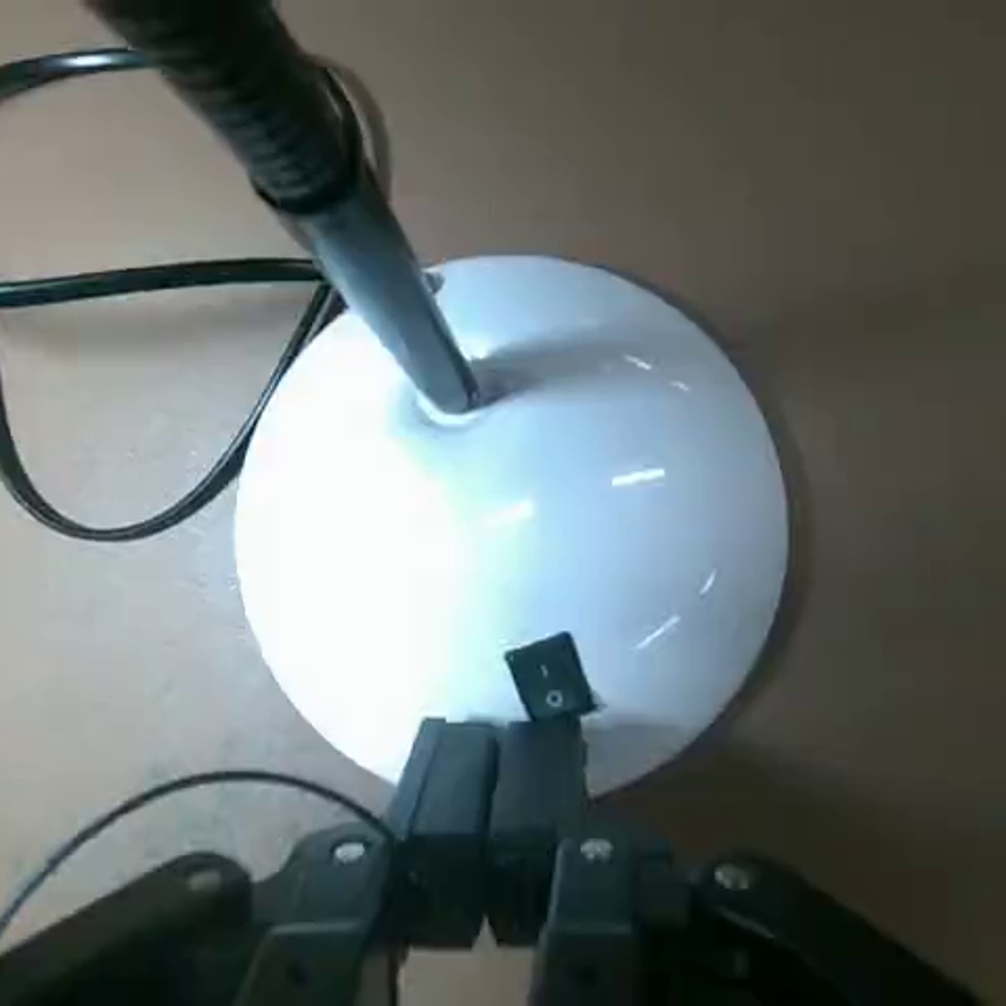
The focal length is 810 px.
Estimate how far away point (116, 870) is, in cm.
21.0
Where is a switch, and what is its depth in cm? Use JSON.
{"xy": [548, 680], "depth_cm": 17.8}
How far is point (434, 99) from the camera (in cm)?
21.8
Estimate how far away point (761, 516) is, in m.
0.196
